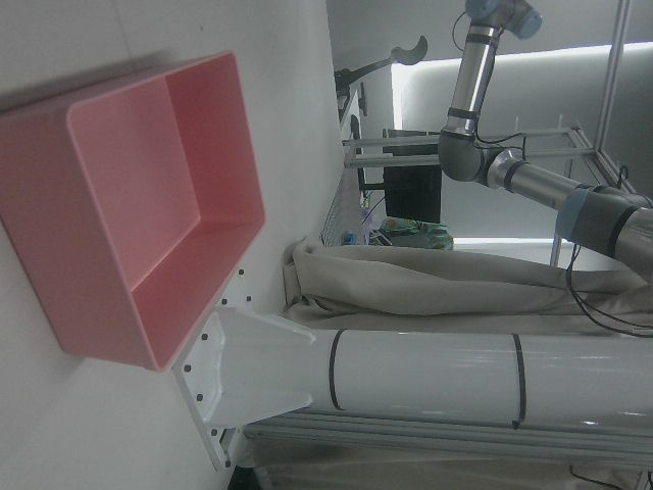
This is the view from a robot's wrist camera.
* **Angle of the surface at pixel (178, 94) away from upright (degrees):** 1
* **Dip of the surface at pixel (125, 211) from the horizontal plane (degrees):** 0
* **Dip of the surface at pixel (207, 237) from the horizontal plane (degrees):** 88
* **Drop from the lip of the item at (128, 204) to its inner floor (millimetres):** 99
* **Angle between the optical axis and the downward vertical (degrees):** 77
